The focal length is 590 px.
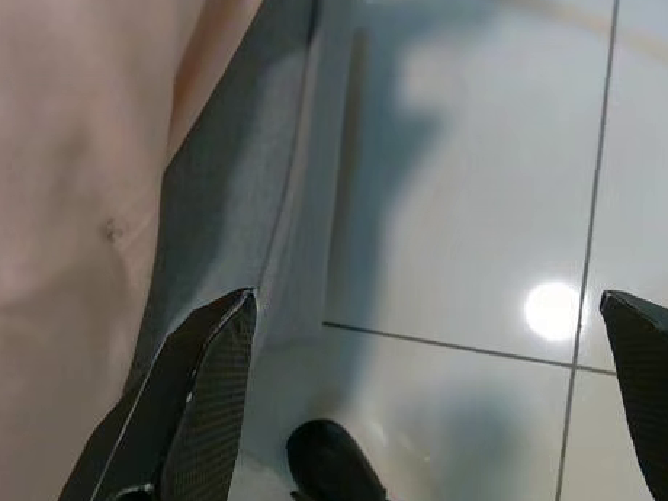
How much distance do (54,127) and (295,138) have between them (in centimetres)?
15.9

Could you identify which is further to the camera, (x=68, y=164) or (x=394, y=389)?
(x=394, y=389)

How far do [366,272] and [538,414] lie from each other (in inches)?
9.22

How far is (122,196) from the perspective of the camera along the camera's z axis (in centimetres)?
17.1

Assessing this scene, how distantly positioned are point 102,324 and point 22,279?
0.039 m

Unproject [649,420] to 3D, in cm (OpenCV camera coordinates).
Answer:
(5.2, 2.8, 9.1)

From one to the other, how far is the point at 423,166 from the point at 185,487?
1.970 feet

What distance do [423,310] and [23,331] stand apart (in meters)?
0.511

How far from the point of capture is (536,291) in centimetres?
60.9

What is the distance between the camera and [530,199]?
2.046 feet

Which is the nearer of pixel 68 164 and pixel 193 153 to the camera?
pixel 68 164

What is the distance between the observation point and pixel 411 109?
2.172 feet

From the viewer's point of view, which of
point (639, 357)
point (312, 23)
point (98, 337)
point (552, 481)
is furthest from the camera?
point (552, 481)

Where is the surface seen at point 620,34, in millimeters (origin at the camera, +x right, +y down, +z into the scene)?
(334, -252, 640)

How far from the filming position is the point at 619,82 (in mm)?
628

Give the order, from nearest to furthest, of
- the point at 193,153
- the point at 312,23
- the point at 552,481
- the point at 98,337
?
1. the point at 98,337
2. the point at 193,153
3. the point at 312,23
4. the point at 552,481

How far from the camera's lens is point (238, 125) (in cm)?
26.5

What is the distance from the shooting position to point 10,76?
0.438 feet

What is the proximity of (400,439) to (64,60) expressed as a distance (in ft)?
1.792

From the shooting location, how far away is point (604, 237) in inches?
23.83

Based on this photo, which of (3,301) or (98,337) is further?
(98,337)

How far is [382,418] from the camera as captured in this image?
24.45 inches

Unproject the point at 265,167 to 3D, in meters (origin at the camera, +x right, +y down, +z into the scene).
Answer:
(-0.032, -0.040, 0.279)
